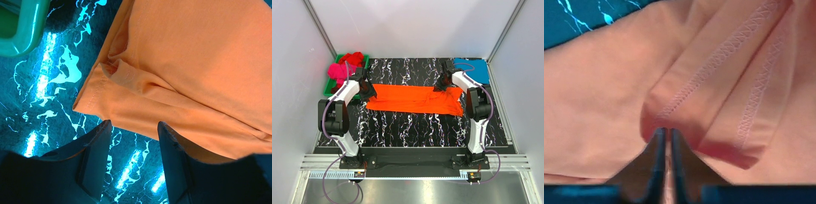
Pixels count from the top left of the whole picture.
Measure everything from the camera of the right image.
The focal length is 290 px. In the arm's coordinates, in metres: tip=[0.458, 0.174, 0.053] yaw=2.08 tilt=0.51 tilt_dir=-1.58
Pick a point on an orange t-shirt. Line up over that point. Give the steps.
Orange t-shirt: pixel (578, 102)
Going straight down, the gripper lands at: (688, 105)
Gap right in the image ≈ -0.096 m
Gap up in the image ≈ -0.033 m
Image right, in the arm's axes = (cos(yaw), sin(yaw)) = (cos(2.08), sin(2.08)) = (-0.487, 0.873)
Image up, in the arm's axes = (-sin(yaw), cos(yaw)) = (-0.873, -0.487)
Move = gap right × image right + gap up × image up = -0.096 × (-0.487, 0.873) + (-0.033) × (-0.873, -0.487) = (0.076, -0.068) m
Target = tip + move = (0.458, 0.174) + (0.076, -0.068) = (0.534, 0.106) m
Length of the move = √(0.076² + (-0.068)²) = 0.102 m
Already lined up (within 0.02 m)? 0.102 ≥ 0.02, so no
